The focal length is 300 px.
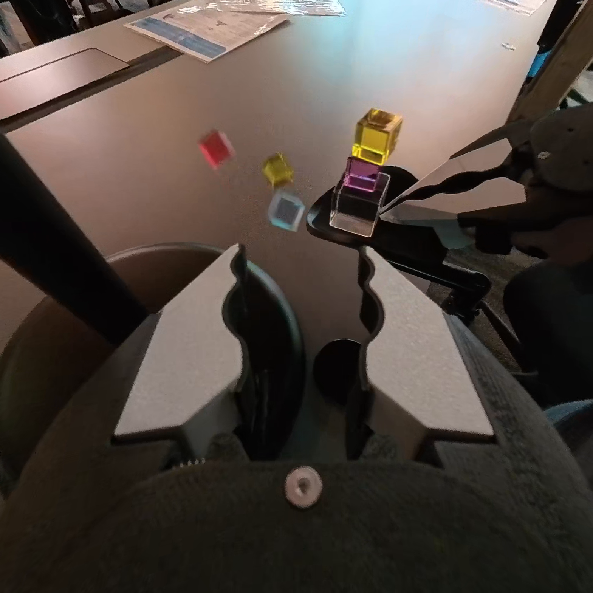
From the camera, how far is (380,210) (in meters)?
0.25

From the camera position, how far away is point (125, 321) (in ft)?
0.60

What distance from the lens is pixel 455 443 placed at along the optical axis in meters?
0.06

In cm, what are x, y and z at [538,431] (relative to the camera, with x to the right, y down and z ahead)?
(5.0, 2.7, 6.3)

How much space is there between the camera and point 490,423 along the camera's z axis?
0.06 metres

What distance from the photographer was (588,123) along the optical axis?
0.594ft

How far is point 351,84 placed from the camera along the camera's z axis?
1.749 feet

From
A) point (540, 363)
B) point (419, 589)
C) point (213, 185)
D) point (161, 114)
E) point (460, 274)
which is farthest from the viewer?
point (540, 363)

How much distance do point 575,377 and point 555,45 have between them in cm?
180.3

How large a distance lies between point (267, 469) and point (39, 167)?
49.6 centimetres

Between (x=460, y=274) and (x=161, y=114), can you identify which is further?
(x=161, y=114)

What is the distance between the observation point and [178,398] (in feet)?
0.23

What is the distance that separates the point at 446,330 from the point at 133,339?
0.287ft

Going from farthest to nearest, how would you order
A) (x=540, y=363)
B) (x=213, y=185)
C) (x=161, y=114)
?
(x=540, y=363) > (x=161, y=114) > (x=213, y=185)

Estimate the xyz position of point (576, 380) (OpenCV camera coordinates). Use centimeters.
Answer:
(57.1, 16.9, 61.1)

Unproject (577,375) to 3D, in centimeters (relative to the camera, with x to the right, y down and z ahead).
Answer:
(57.3, 15.9, 61.1)

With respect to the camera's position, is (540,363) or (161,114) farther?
(540,363)

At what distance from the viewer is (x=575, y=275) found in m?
0.23

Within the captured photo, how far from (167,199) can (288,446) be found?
0.31 meters

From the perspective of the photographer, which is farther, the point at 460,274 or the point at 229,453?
the point at 460,274

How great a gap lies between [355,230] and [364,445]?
178 mm

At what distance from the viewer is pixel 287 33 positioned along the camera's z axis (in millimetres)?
617

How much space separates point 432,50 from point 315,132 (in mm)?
426
